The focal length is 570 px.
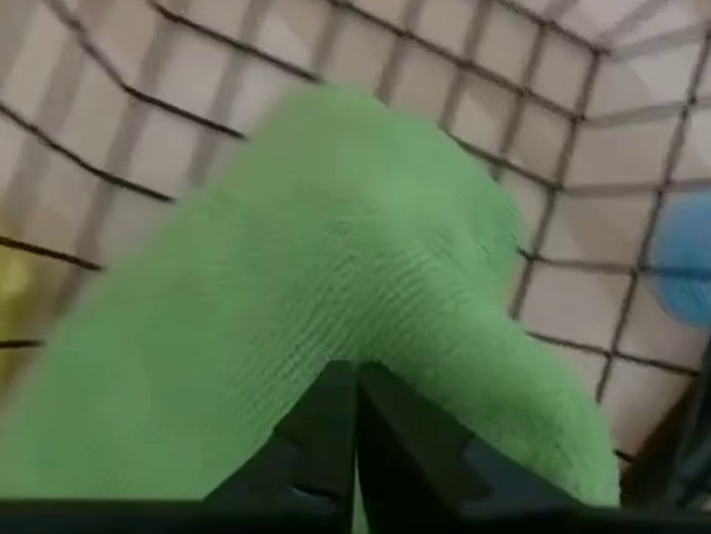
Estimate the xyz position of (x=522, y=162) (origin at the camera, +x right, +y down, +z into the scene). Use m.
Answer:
(0.060, -0.038, 0.212)

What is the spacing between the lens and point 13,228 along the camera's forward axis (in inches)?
6.35

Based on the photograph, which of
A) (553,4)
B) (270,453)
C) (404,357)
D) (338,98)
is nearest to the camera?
(270,453)

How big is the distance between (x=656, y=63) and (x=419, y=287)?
0.172 metres

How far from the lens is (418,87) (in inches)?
7.88

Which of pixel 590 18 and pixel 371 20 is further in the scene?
pixel 590 18

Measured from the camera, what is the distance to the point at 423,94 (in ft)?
0.658

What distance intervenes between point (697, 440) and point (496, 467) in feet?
0.633

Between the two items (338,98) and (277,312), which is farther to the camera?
(338,98)

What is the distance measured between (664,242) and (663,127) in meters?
0.045

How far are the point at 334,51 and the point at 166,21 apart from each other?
55 millimetres

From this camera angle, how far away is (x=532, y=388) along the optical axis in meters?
0.108

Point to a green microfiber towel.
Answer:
(320, 267)

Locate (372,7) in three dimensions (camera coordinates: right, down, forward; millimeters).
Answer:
(5, -88, 196)

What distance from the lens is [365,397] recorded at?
0.292ft

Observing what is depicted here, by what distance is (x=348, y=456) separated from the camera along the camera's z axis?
0.223ft

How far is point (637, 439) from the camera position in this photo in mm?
223

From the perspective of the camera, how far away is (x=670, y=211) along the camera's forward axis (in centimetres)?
22.7
